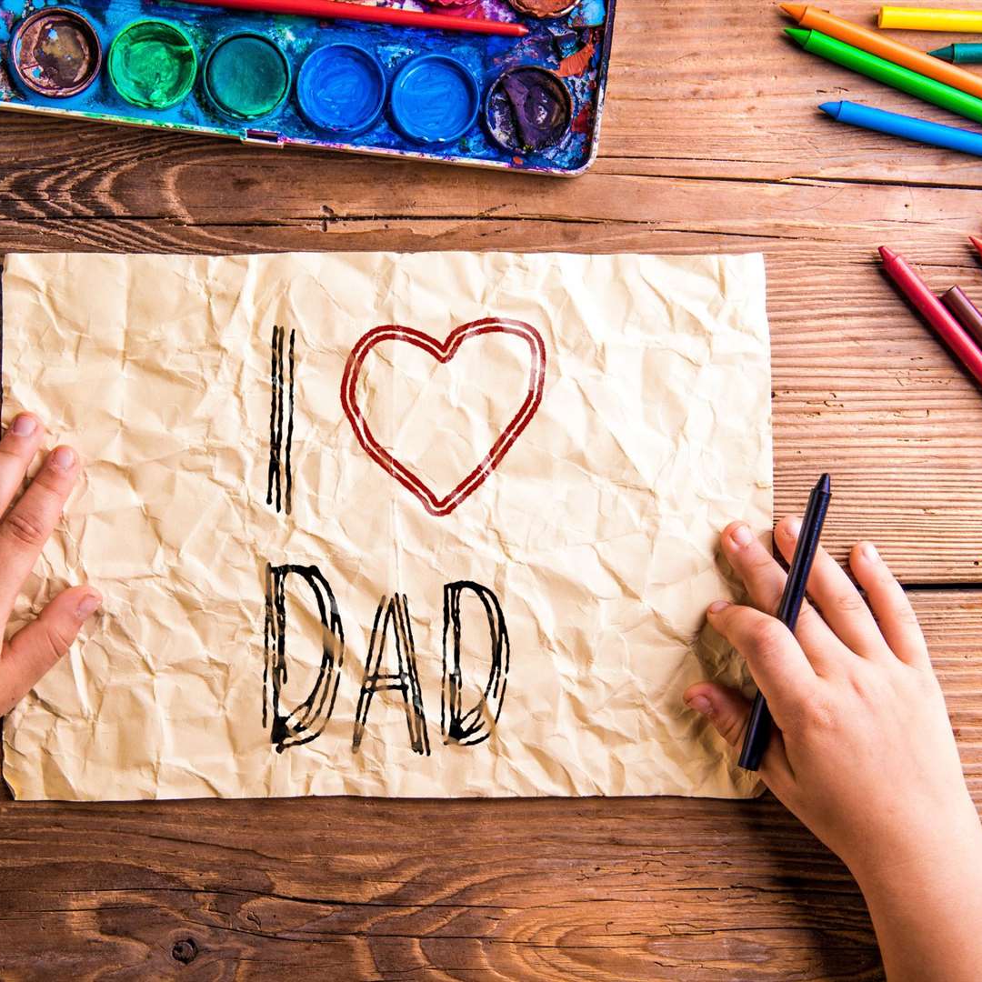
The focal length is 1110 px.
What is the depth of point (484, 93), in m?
0.427
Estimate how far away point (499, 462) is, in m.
0.427
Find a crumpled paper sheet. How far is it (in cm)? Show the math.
Position in the image: (367, 536)
Edge pixels: (50, 542), (767, 495)
Size in pixels = sqrt((767 - 50)**2 + (542 - 495)**2) = 719 px
Real size ~ 27.4 cm
Depth = focal length * real size / size in pixels = 1110 * 27.4 / 719 = 42.3 cm
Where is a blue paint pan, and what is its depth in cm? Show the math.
Position in the image: (434, 99)
Edge pixels: (405, 135), (462, 62)
Size in pixels = sqrt((462 - 405)**2 + (135 - 62)**2) = 93 px
Real size ~ 3.5 cm
Depth = focal length * real size / size in pixels = 1110 * 3.5 / 93 = 41.8 cm
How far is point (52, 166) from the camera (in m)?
0.429
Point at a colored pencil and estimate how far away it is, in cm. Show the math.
Position in the image: (786, 616)
Edge pixels: (746, 769), (825, 475)
Size in pixels = sqrt((825 - 746)**2 + (769 - 475)**2) = 304 px
Real size ~ 11.1 cm
Depth = focal length * real size / size in pixels = 1110 * 11.1 / 304 = 40.5 cm
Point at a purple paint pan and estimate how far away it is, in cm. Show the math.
Position in the image: (528, 109)
Edge pixels: (484, 127), (569, 92)
Size in pixels = sqrt((569 - 484)**2 + (127 - 92)**2) = 92 px
Real size ~ 3.6 cm
Depth = focal length * real size / size in pixels = 1110 * 3.6 / 92 = 43.4 cm
